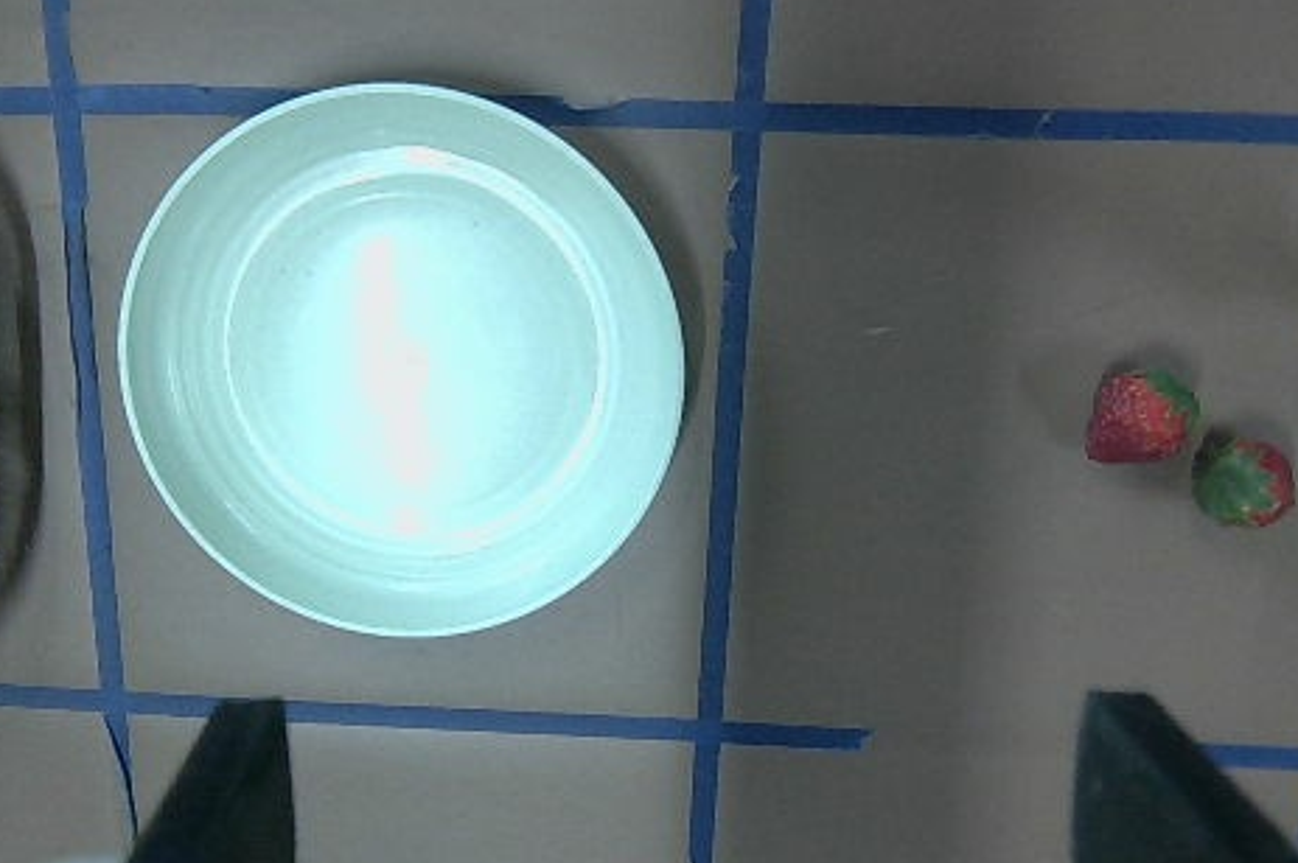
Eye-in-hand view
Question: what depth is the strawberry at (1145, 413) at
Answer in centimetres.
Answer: The depth is 44.1 centimetres.

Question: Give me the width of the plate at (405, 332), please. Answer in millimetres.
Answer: Approximately 197 millimetres.

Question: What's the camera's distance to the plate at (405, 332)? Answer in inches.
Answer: Its depth is about 18.4 inches.

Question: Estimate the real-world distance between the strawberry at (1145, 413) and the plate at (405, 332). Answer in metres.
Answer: Close to 0.256 metres.

